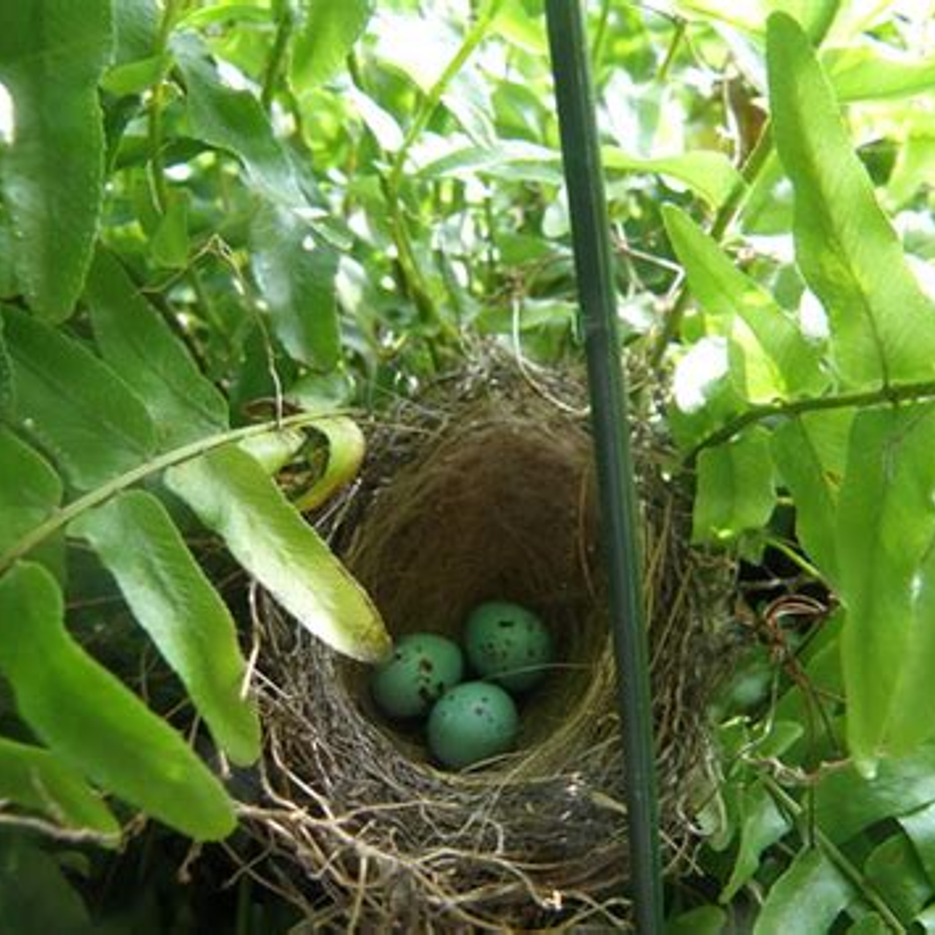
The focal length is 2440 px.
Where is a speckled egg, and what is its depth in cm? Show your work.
Position in the image: (507, 643)
Opposite edges: (472, 612), (543, 675)
Size in the image = sqrt((543 - 472)**2 + (675 - 612)**2) = 95 px
Actual size ~ 2.0 cm
Distance from the camera = focal length * actual size / size in the image = 2440 * 2.0 / 95 = 51.4 cm
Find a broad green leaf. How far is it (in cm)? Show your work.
Position in the image: (846, 230)
Opposite edges: (770, 19), (902, 377)
Size in the image = sqrt((902 - 770)**2 + (377 - 19)**2) = 382 px
Actual size ~ 5.4 cm
Distance from the camera = focal length * actual size / size in the image = 2440 * 5.4 / 382 = 34.5 cm
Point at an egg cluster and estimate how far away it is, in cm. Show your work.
Position in the image: (462, 701)
Opposite edges: (399, 720), (546, 628)
Size in the image = sqrt((546 - 399)**2 + (720 - 628)**2) = 173 px
Actual size ~ 3.5 cm
Distance from the camera = focal length * actual size / size in the image = 2440 * 3.5 / 173 = 49.4 cm
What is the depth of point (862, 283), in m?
0.348
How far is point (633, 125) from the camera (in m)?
0.440
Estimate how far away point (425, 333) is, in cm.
44.3
